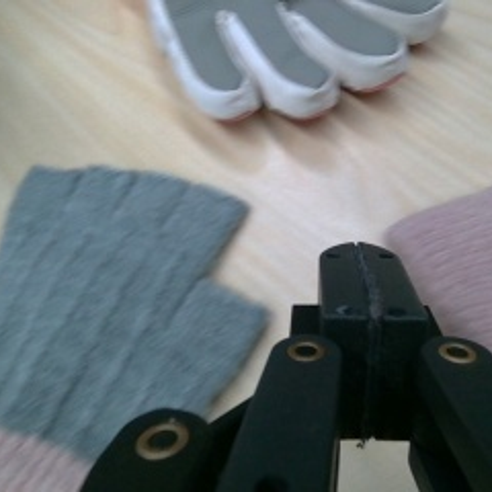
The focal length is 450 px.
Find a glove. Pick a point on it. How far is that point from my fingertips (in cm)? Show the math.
Where the fingertips would meet: at (346, 271), depth ≈ 11.2 cm
Glove: at (255, 50), depth ≈ 18.7 cm
Forward = object depth − fingertip depth = 18.7 − 11.2 = 7.5 cm
Right of the fingertips ≈ -3.2 cm
Down from the fingertips ≈ -8.9 cm
Straight-line distance = √(forward² + right² + down²) = √(7.5² + (-3.2)² + (-8.9)²) = 12.1 cm
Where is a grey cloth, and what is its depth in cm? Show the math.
Position in the image: (105, 337)
Opposite edges: (55, 441), (176, 181)
Apparent size = √((176 − 55)² + (441 − 181)²) = 287 px
Real size ≈ 10.2 cm
Distance from the camera = focal length × real size / apparent size = 450 × 10.2 / 287 = 16.0 cm
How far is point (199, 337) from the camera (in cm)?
15.5
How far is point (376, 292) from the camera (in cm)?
8.3
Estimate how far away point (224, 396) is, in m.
0.15
